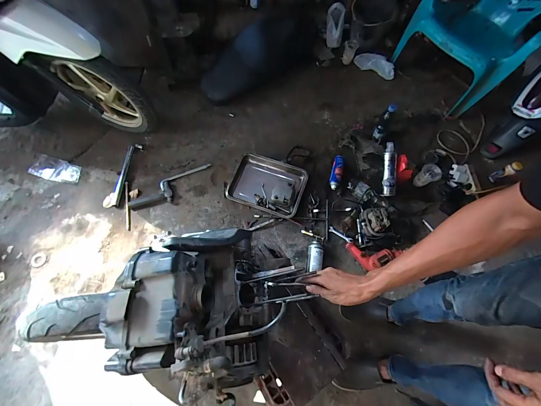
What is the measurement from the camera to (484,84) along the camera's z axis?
1.199 m

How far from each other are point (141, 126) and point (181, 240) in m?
0.921

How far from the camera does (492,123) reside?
132.1cm

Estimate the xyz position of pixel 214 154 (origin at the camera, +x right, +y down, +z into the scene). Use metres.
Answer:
(-0.297, -0.259, 1.335)

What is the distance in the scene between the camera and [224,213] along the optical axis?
47.06 inches

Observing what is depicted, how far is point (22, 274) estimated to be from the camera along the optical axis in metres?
1.024

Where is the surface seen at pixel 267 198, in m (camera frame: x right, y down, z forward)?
(-0.015, -0.021, 1.202)

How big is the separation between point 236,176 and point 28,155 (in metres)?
1.008

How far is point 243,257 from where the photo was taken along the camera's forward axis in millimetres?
634

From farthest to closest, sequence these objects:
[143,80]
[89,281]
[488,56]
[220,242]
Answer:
1. [143,80]
2. [488,56]
3. [89,281]
4. [220,242]

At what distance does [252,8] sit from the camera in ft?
4.894

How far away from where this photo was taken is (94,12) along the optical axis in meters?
1.177

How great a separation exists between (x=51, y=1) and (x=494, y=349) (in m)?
2.346

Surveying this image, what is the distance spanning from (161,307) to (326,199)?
2.945 feet

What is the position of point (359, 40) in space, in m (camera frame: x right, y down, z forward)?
(0.541, -0.982, 1.510)

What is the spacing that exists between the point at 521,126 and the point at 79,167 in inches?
84.37

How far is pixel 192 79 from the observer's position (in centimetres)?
145.7

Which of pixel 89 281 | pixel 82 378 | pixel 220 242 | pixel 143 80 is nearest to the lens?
pixel 220 242

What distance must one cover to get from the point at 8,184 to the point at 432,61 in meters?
2.322

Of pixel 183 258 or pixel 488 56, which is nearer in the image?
pixel 183 258

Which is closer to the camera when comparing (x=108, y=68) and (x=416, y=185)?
(x=108, y=68)

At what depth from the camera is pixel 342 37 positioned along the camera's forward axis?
67.77 inches

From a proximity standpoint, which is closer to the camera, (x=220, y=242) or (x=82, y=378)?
(x=220, y=242)
